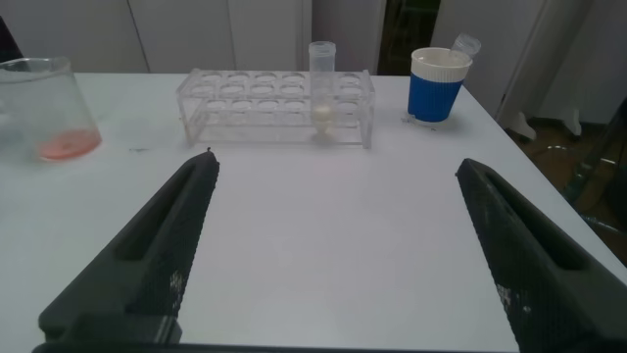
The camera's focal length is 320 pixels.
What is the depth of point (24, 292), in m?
0.26
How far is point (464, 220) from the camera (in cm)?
31.7
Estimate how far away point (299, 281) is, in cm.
26.4
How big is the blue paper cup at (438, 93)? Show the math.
Physical size: about 10.2 cm
Endpoints: (437, 122), (442, 48)
Size in pixels = sqrt((442 - 437)^2 + (122 - 48)^2) = 74 px
